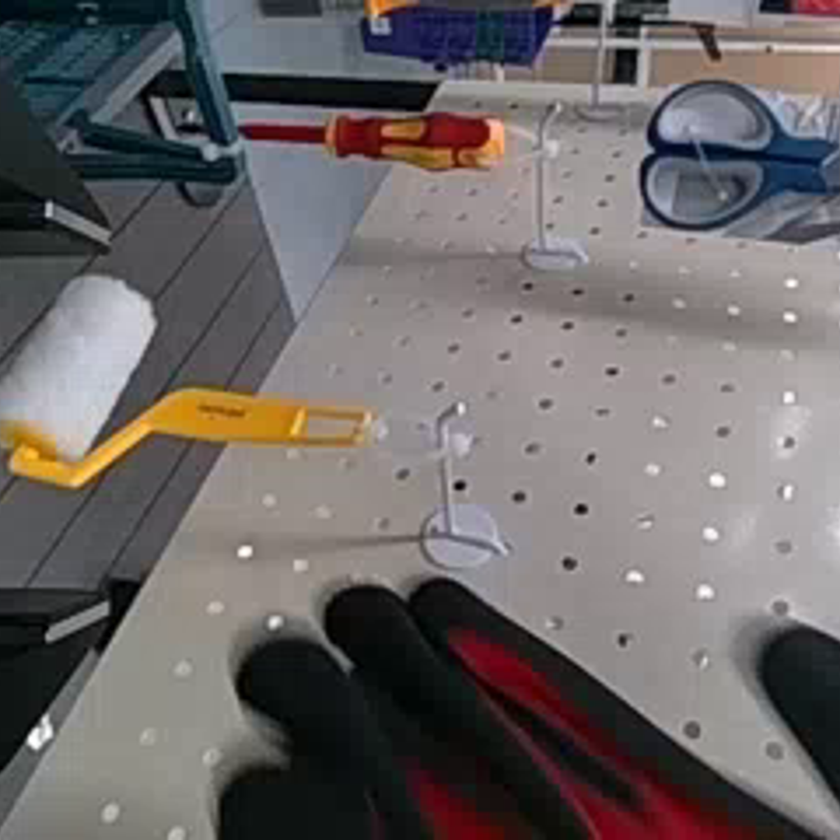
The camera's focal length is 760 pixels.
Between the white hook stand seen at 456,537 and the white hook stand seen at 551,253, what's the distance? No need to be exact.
Roughly 20 cm.
